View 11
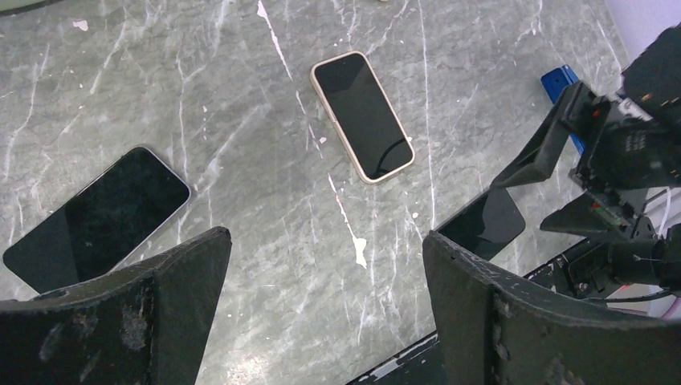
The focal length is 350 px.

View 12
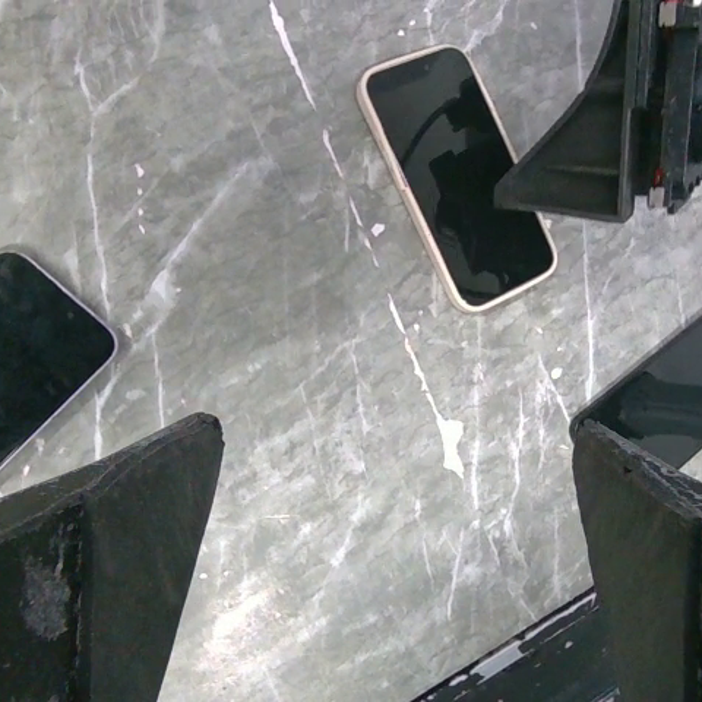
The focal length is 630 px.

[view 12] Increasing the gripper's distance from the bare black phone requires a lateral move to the left.
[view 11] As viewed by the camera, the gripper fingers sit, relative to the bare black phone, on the right.
